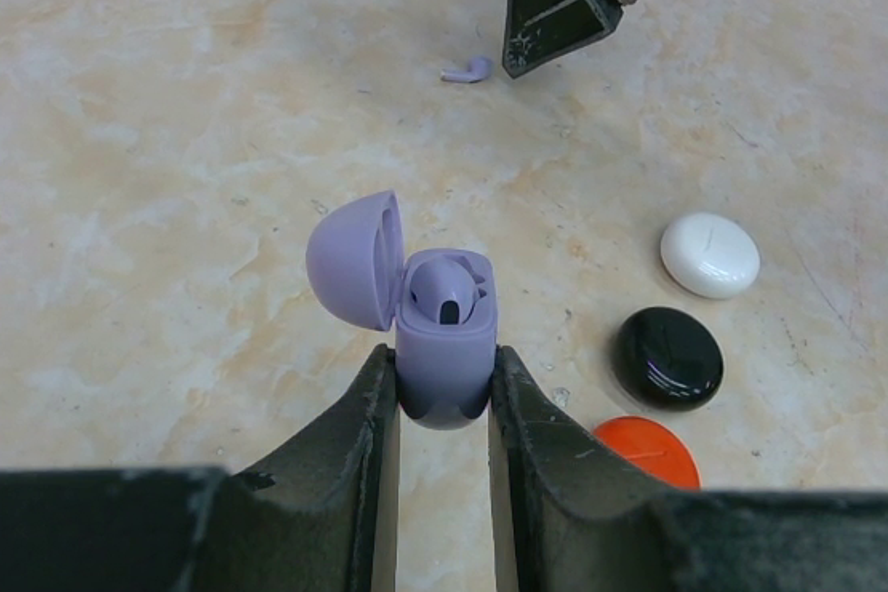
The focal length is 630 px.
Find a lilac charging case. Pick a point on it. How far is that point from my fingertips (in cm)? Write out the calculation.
Where the fingertips would meet: at (448, 363), depth: about 14.9 cm
Lilac charging case: at (439, 298), depth: about 11.7 cm
Forward = object depth - fingertip depth = 11.7 - 14.9 = -3.2 cm
Right of the fingertips: about -0.2 cm
Down from the fingertips: about -1.6 cm
Straight-line distance = sqrt(forward^2 + right^2 + down^2) = sqrt((-3.2)^2 + (-0.2)^2 + (-1.6)^2) = 3.6 cm
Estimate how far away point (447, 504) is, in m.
0.239
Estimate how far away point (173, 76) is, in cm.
34.2
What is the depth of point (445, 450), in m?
0.250
